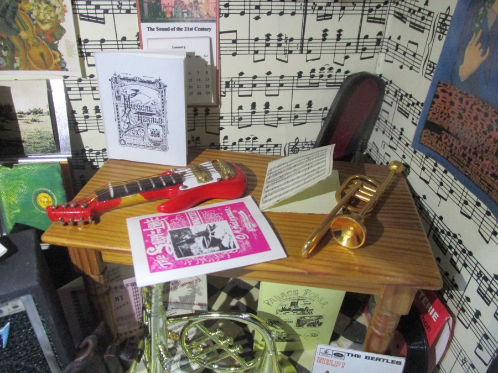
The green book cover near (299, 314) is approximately 2.8 cm in width.
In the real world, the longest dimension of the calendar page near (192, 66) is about 3.3 cm.
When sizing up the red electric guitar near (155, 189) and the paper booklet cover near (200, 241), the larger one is the red electric guitar.
